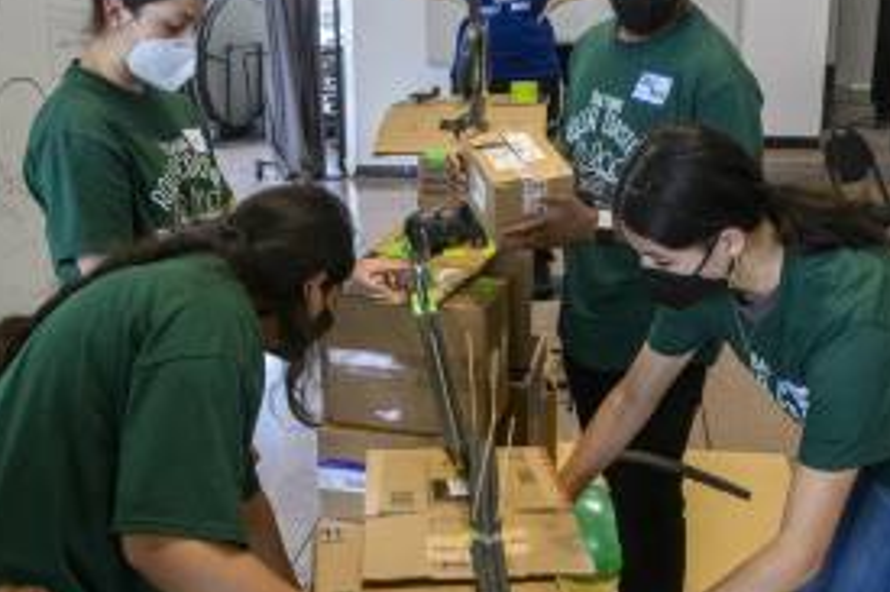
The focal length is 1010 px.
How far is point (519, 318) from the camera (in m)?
2.034
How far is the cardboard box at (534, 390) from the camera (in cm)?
203.2
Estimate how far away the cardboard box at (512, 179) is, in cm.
162.0
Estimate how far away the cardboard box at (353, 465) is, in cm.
176.0
